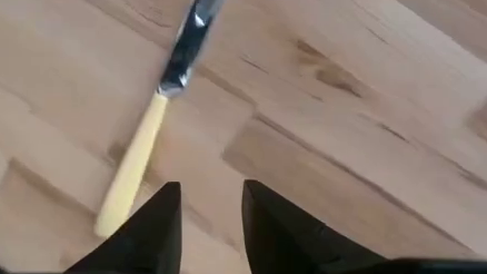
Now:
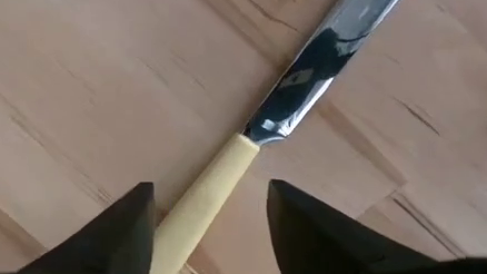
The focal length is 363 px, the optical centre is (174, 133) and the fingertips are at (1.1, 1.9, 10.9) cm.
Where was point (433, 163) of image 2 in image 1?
[270, 90]
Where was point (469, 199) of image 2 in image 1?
[298, 108]
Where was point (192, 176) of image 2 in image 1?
[135, 124]
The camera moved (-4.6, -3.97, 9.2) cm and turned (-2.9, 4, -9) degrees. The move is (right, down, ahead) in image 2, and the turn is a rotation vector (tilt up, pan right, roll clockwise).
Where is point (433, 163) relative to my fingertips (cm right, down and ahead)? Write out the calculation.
Same point in image 1: (270, 90)
Lens distortion: small
Corrected for the turn = (270, 90) rotated by (2.9, -4, 9) degrees = (251, 86)
Shift in x = 251 - 433 = -182 px
Pixels from centre = 251 - 174 = 77 px
Depth = (focal length · move right - pixels from centre · move ahead) / shift = (363 · (-4.6) - 77 · 9.2) / (-182) = (-1669.8 - 708.4) / (-182) = -2378.2 / (-182) = 13.1 cm
Right of the camera ≈ 9.5 cm
Down from the camera ≈ 1.1 cm
Offset = (right, down, depth) - fingertips = (9.5, 1.1, 13.1) - (1.1, 1.9, 10.9) = (8.4, -0.8, 2.2) cm
If I closed now, would that point be between the fingertips? no
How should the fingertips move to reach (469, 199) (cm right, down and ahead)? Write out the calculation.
Same point in image 1: (298, 108)
Lens distortion: small
Corrected for the turn = (298, 108) rotated by (2.9, -4, 9) degrees = (275, 108)
Shift in x = 275 - 469 = -194 px
Pixels from centre = 275 - 174 = 101 px
Depth = (focal length · move right - pixels from centre · move ahead) / shift = (363 · (-4.6) - 101 · 9.2) / (-194) = (-1669.8 - 929.2) / (-194) = -2599 / (-194) = 13.4 cm
Right of the camera = (x - centre x) · depth / focal length = (469 - 174) · 13.4 / 363 = 10.9 cm
Down from the camera = (y - centre y) · depth / focal length = (199 - 133) · 13.4 / 363 = 2.4 cm
Offset = (right, down, depth) - fingertips = (10.9, 2.4, 13.4) - (1.1, 1.9, 10.9) = (9.8, 0.5, 2.5) cm
If I closed now, would that point be between the fingertips? no
